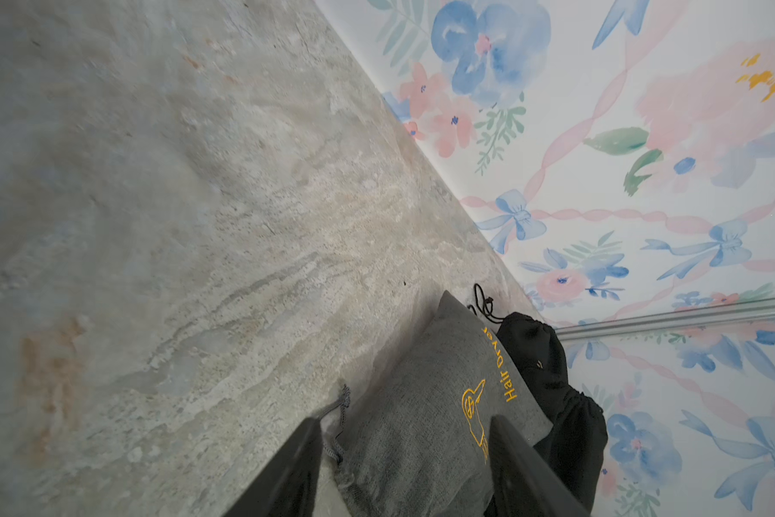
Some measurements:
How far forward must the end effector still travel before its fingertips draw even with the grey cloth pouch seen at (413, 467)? It's 6.5 centimetres.
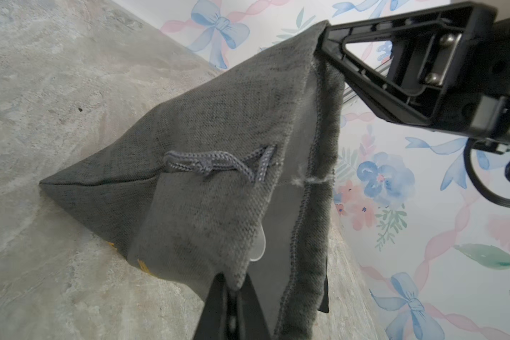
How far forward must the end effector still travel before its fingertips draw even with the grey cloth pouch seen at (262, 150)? It's 2.8 centimetres.
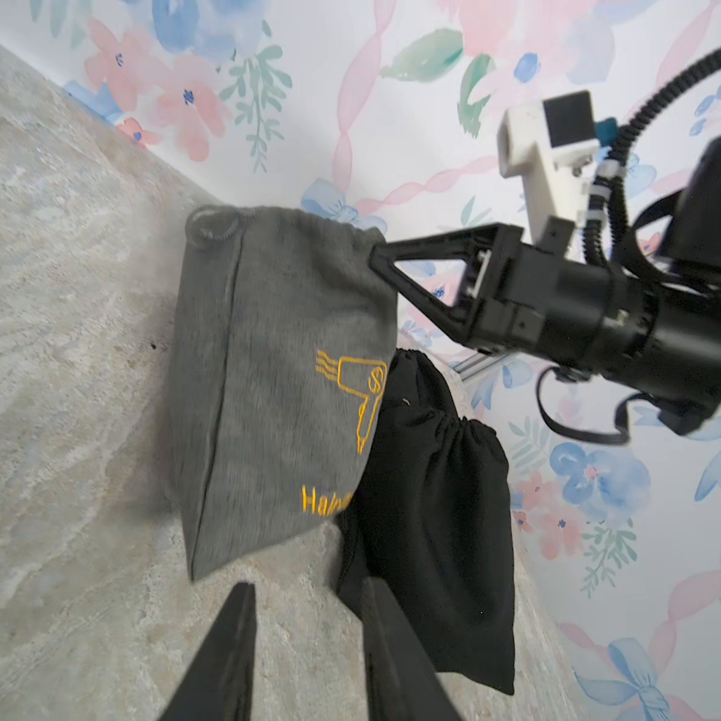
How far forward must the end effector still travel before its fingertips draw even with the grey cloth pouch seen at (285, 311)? It's 19.6 centimetres.
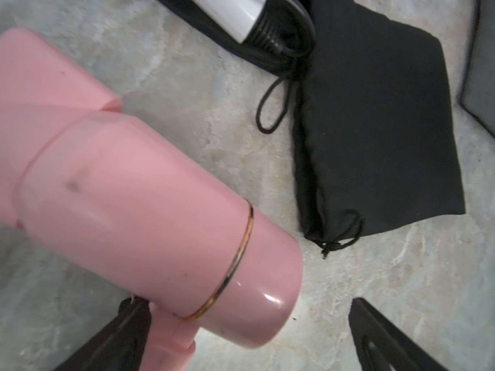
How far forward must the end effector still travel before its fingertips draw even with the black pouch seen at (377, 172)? It's 12.1 centimetres.
